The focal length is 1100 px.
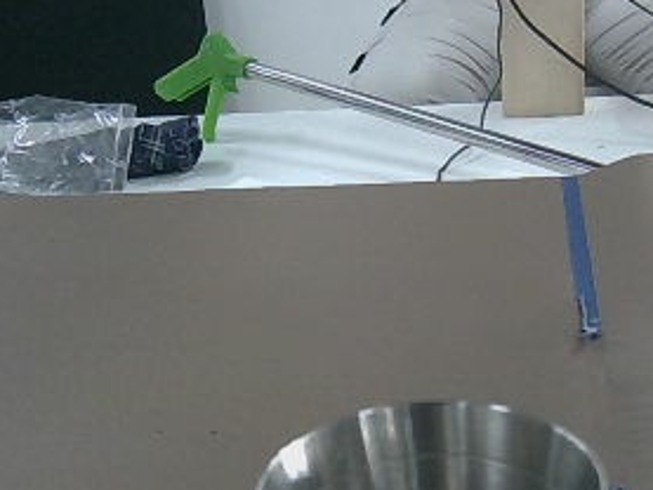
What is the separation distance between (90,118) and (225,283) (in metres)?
0.507

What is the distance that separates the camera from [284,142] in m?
1.266

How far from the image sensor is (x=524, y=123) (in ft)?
4.088

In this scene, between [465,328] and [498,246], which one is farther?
[498,246]

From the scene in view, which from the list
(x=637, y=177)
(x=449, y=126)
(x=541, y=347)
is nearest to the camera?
(x=541, y=347)

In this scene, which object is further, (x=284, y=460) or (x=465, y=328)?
(x=465, y=328)

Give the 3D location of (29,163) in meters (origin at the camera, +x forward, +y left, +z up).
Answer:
(1.018, 0.264, 0.071)

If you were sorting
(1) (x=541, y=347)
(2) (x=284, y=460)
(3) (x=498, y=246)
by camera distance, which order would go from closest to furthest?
(2) (x=284, y=460) < (1) (x=541, y=347) < (3) (x=498, y=246)

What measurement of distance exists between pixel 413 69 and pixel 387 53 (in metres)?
0.061

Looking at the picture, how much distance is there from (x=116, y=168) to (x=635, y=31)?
80.9 cm

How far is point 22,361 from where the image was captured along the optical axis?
1.625 ft

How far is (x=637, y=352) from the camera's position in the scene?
0.439 meters

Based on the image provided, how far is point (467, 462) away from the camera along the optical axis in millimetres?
162

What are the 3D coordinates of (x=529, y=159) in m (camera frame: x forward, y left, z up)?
(0.976, -0.180, 0.076)

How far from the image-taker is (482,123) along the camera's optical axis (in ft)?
3.845

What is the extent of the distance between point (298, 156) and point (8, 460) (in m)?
0.805

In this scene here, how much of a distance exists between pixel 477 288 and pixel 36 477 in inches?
8.89

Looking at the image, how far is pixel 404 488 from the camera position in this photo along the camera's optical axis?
0.164 metres

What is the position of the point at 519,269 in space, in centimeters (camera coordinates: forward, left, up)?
(54.0, -9.6, -1.2)

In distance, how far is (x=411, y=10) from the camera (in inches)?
61.60

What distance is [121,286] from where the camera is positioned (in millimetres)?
570

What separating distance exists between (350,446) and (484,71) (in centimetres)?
134.8
